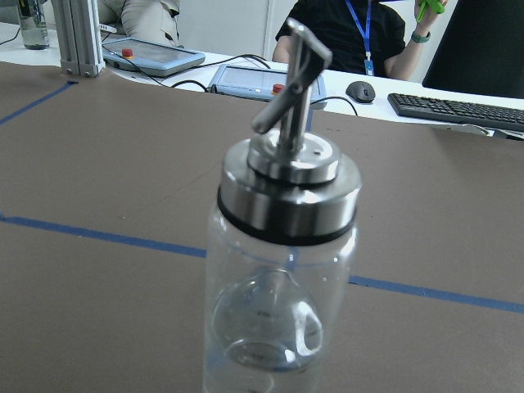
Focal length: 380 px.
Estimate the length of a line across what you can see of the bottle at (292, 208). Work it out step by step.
True size ≈ 5.0 cm
Edges: (215, 203), (353, 213)
Apparent size = √((353 - 215)² + (213 - 203)²) = 138 px
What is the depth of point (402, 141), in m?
0.591
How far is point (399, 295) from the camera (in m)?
0.316
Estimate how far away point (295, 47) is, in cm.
11.5
